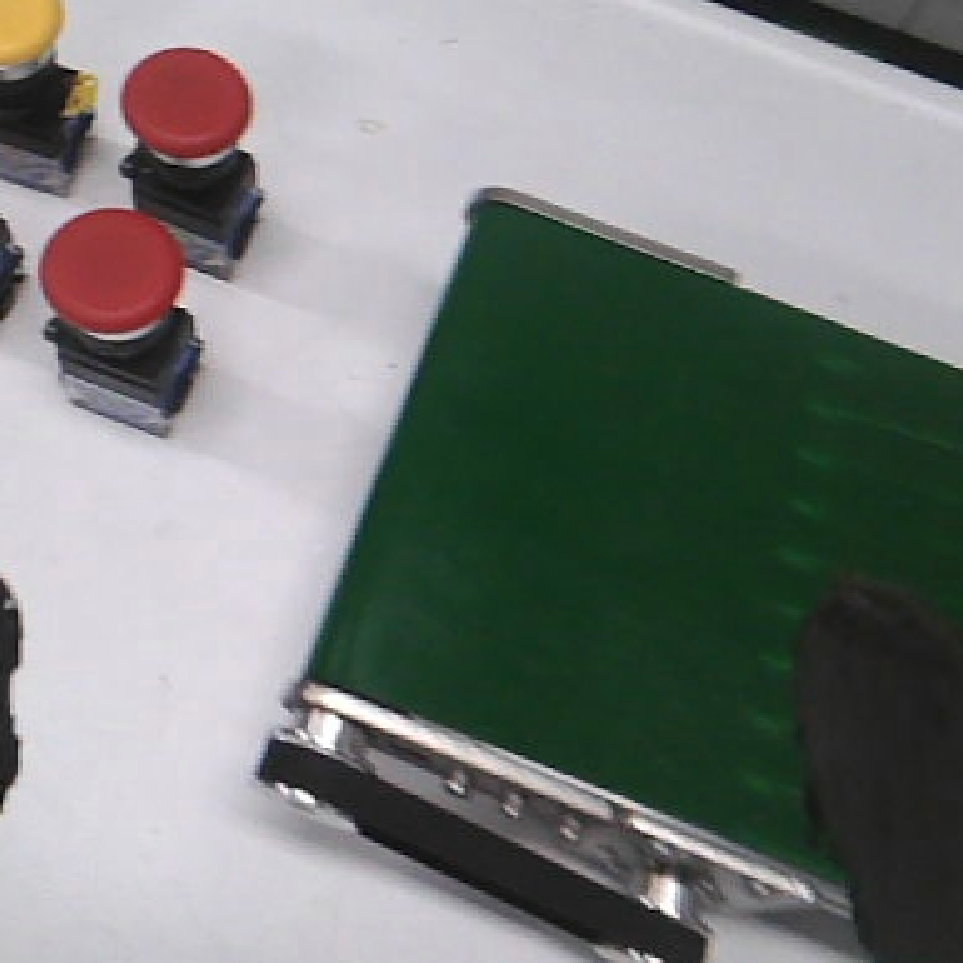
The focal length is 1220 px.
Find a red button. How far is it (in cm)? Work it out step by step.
Pixel: (186, 101)
Edge pixels: (123, 103), (251, 103)
Apparent span = 251 - 123 = 128 px
Physical span ≈ 3.6 cm
Distance = focal length × physical span / apparent span = 1220 × 3.6 / 128 = 34.3 cm
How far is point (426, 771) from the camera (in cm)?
30.0
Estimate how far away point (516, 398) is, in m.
0.333
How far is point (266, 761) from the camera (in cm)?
28.8
